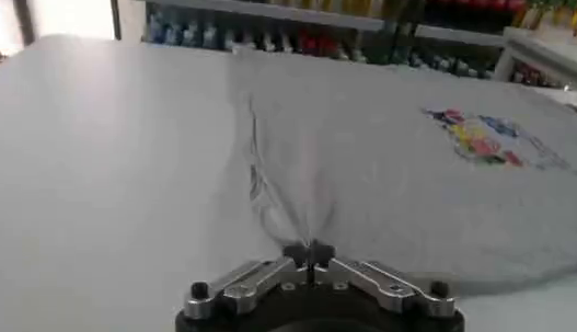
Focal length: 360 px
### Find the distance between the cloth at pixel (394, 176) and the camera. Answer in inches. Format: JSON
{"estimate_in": 13.8}

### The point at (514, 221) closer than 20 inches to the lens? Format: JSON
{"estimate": true}

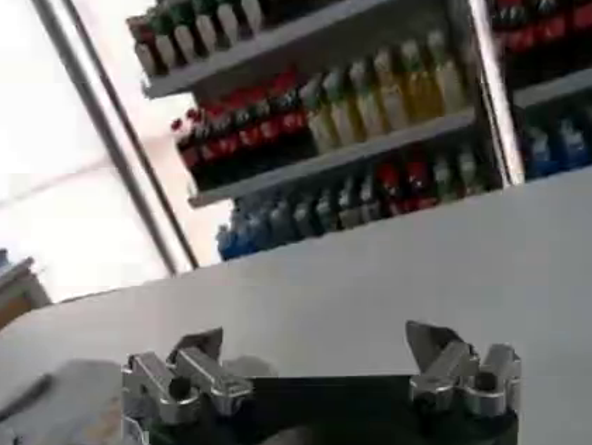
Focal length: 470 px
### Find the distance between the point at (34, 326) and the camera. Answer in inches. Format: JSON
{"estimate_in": 28.6}

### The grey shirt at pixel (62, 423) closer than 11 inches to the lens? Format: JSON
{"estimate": false}

